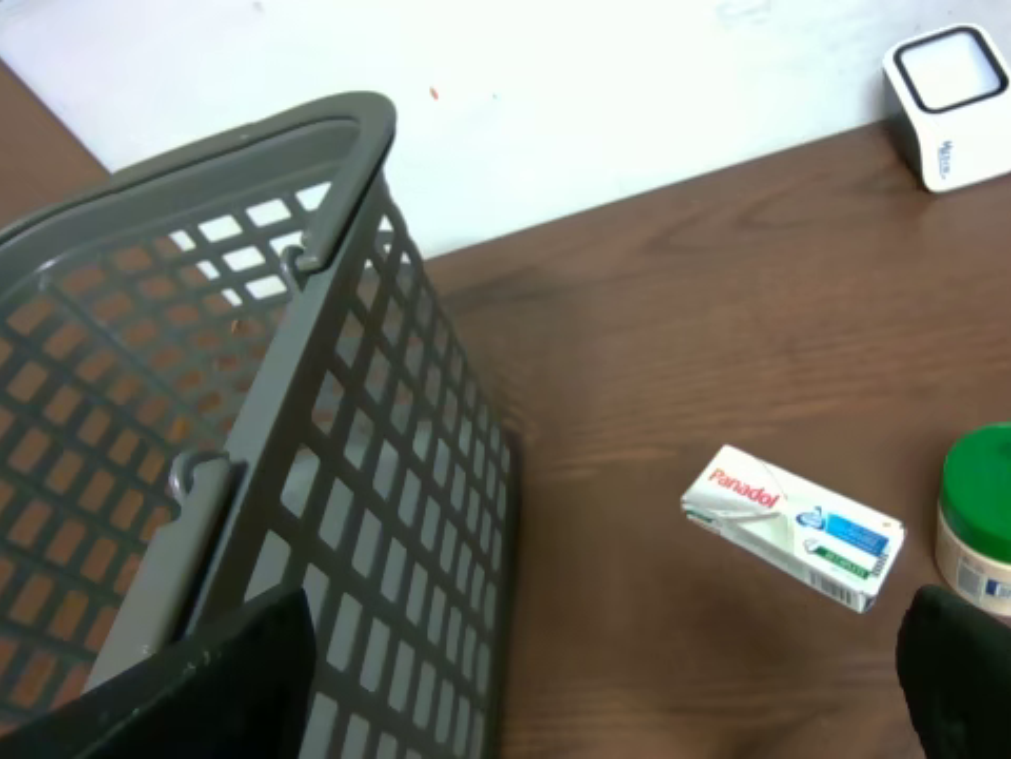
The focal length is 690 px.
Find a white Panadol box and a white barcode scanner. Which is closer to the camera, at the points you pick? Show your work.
White Panadol box: at (801, 526), depth: about 38.8 cm
White barcode scanner: at (961, 108), depth: about 54.0 cm
Compare the depths: 38.8 < 54.0
Answer: white Panadol box
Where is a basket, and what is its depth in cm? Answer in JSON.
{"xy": [142, 496], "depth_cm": 45.3}
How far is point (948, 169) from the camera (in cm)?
56.1
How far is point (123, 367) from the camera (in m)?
0.45
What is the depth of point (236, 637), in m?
0.08
